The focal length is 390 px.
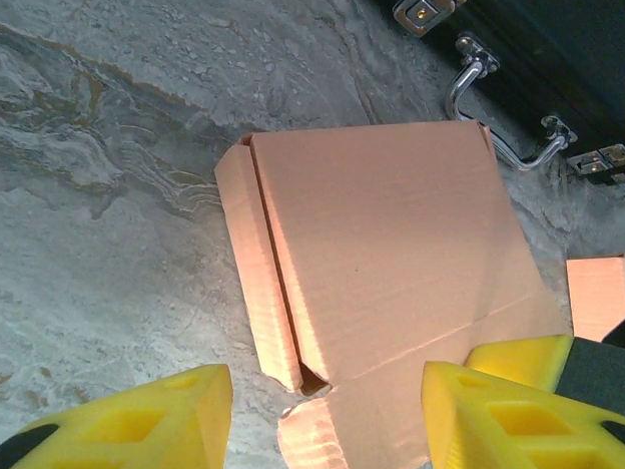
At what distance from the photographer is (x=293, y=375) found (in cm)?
15.3

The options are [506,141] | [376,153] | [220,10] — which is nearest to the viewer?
[376,153]

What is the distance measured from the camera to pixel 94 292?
162 mm

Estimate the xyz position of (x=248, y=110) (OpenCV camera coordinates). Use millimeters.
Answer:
(-33, -64, 204)

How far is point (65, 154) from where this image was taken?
0.163 meters

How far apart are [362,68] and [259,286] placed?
0.157 metres

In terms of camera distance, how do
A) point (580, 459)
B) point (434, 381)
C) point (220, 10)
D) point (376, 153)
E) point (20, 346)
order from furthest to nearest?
point (220, 10) → point (376, 153) → point (20, 346) → point (434, 381) → point (580, 459)

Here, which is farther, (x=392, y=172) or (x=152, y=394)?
(x=392, y=172)

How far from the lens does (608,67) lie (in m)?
0.261

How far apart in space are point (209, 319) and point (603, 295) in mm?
297

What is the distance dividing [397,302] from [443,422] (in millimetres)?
88

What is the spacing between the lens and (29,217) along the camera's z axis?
154 mm

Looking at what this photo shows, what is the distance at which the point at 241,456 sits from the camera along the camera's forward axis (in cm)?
18.1

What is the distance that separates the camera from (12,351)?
14.7 centimetres

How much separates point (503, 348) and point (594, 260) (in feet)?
0.668

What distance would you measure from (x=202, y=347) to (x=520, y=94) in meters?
0.268

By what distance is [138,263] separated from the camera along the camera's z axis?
0.560ft

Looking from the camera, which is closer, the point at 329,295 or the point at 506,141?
the point at 329,295

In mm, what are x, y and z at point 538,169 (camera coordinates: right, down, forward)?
(188, -54, 321)

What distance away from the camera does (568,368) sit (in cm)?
14.1

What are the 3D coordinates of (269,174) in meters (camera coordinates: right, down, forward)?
(-0.017, -0.024, 0.157)

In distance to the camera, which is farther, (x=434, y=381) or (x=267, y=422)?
(x=267, y=422)

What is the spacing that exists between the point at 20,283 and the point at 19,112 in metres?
0.067
